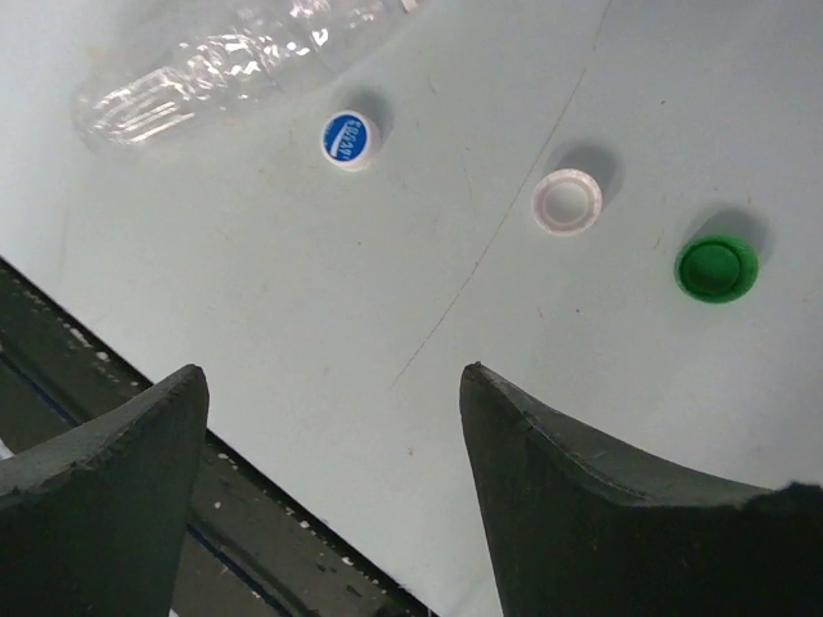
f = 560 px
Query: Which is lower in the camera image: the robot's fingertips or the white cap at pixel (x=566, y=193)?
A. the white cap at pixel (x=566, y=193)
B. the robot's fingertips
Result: B
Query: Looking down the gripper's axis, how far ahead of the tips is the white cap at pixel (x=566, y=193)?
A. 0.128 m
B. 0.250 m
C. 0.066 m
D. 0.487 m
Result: A
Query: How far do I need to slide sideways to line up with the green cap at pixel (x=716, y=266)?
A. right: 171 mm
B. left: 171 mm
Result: A
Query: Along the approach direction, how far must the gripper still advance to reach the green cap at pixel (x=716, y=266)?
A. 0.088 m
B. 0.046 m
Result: A
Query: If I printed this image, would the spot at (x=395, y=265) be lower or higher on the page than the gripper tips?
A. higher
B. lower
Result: A
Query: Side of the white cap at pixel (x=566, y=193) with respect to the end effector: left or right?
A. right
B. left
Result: A
